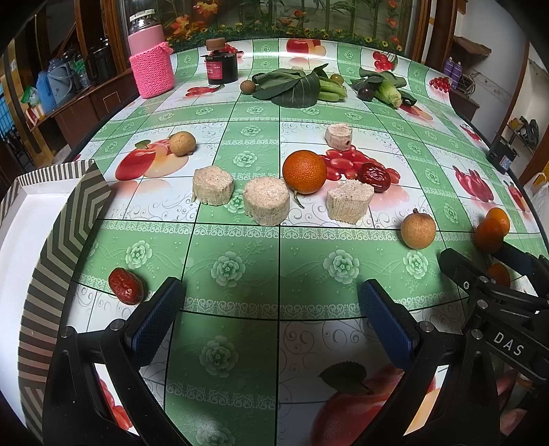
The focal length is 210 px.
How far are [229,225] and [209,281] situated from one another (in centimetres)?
4.0

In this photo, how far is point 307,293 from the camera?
112mm

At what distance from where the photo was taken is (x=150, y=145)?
197 millimetres

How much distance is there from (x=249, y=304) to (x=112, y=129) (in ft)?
1.09

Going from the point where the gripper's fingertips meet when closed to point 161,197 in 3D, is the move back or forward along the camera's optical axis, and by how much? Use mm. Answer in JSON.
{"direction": "forward", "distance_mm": 21}

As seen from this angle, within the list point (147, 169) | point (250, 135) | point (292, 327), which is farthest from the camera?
point (250, 135)

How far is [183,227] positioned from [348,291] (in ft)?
0.37

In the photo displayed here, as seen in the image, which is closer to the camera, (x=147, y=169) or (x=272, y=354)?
(x=272, y=354)

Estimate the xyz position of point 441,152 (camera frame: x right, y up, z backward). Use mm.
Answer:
(233, 99, -208)

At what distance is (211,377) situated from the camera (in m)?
0.08

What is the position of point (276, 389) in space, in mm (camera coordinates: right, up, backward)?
(2, -80, -80)

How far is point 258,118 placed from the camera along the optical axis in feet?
0.72

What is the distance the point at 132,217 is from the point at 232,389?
140mm

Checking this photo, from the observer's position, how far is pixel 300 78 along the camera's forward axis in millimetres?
232

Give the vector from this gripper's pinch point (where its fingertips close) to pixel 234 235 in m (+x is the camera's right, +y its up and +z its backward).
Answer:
(-0.024, 0.027, -0.003)

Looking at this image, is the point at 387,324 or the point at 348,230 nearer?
the point at 387,324

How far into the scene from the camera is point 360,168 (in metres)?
0.16

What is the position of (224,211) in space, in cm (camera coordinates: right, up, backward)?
(-3.3, 0.9, -14.4)

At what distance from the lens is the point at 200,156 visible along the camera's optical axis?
0.18 meters

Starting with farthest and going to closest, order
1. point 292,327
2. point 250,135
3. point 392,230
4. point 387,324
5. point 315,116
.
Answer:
point 315,116 > point 250,135 > point 392,230 > point 292,327 > point 387,324

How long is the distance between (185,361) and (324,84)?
325 mm

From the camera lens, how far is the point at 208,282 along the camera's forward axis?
4.51 inches

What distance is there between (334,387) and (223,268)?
91mm

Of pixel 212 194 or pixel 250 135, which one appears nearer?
pixel 212 194

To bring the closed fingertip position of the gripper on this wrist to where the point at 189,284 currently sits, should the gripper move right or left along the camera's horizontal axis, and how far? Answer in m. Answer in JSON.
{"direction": "left", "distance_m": 0.048}

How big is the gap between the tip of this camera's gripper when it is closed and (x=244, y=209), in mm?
50

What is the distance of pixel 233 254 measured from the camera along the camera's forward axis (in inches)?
4.94
